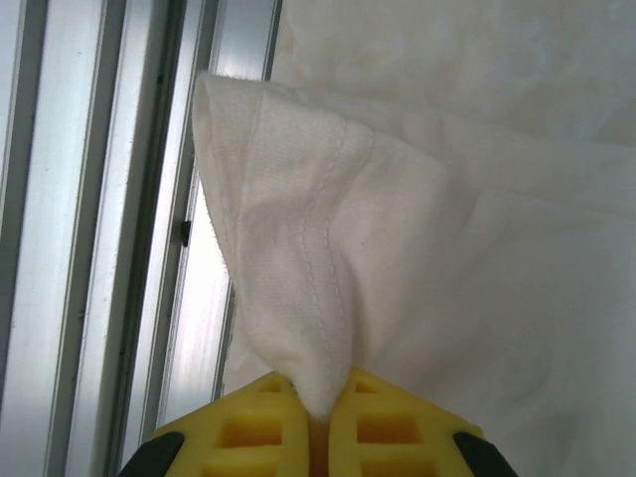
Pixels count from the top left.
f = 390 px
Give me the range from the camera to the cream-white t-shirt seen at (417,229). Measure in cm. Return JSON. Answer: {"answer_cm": 13.8}
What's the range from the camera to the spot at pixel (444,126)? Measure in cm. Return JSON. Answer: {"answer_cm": 14.3}
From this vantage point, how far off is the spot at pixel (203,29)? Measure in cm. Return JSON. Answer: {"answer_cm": 14.5}
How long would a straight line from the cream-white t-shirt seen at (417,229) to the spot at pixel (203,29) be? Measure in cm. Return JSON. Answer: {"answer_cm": 10.9}
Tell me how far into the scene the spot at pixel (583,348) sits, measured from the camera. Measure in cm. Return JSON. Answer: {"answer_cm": 15.2}
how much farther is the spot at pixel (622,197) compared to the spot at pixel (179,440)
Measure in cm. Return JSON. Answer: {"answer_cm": 8.6}
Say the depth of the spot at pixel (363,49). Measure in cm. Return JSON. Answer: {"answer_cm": 14.5}
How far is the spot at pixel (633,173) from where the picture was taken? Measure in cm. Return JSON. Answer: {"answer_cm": 14.7}
